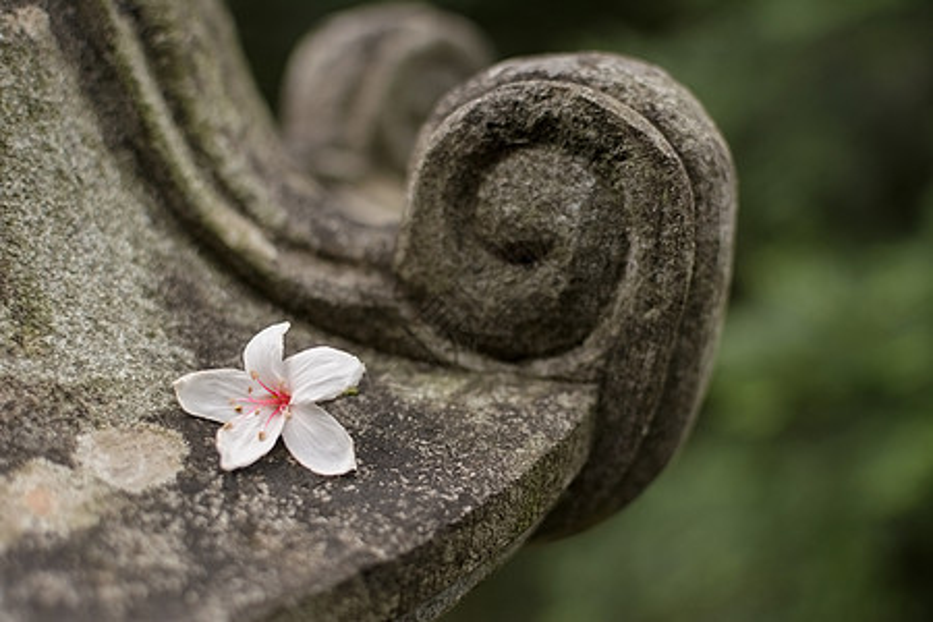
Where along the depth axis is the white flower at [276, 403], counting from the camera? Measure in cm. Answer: The camera is 44.8cm from the white flower at [276, 403].
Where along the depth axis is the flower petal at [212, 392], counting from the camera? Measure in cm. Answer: The camera is 44.8cm from the flower petal at [212, 392].
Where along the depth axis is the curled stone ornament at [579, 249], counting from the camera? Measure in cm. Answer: The camera is 47.1cm from the curled stone ornament at [579, 249].
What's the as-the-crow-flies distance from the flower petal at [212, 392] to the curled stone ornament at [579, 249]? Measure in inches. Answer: 4.4in or so.
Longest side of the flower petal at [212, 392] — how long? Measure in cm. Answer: Approximately 1.9cm.
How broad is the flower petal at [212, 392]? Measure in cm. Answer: Looks like 1.4cm.
